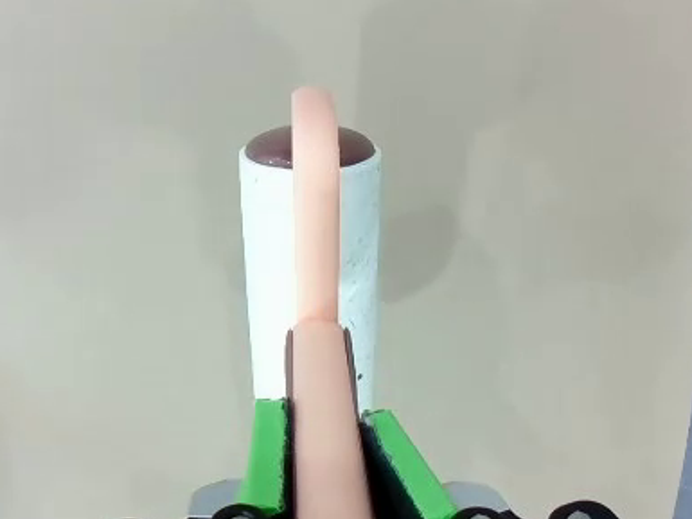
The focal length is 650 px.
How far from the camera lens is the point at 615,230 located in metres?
0.279

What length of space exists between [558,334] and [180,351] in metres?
0.199

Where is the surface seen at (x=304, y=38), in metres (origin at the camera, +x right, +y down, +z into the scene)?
(-0.019, -0.100, 0.283)

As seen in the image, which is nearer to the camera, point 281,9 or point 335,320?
point 335,320

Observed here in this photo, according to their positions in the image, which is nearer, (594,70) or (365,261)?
(365,261)

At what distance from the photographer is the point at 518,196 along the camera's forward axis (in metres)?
0.284

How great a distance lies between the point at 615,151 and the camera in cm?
26.9

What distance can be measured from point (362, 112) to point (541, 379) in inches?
6.13

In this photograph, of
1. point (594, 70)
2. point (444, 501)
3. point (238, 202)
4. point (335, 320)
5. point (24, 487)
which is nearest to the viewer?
point (444, 501)

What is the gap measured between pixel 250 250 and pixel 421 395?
0.164 m

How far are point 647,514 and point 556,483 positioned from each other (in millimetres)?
60

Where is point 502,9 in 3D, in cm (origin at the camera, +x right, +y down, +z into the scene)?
(6.7, -10.8, 26.2)

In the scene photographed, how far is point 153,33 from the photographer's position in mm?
296

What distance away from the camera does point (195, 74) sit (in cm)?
29.8

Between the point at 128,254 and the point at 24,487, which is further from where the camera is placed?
the point at 24,487

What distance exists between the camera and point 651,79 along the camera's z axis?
25.6 cm

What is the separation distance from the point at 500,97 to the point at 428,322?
0.112 meters

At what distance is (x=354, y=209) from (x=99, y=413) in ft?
0.878

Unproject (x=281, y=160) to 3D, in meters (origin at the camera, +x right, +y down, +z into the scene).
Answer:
(-0.018, -0.028, 0.183)

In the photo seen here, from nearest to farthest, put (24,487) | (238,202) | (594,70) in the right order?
(594,70) < (238,202) < (24,487)

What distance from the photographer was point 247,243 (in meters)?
0.194

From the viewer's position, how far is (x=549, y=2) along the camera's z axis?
0.256 metres

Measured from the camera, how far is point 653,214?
27.3cm
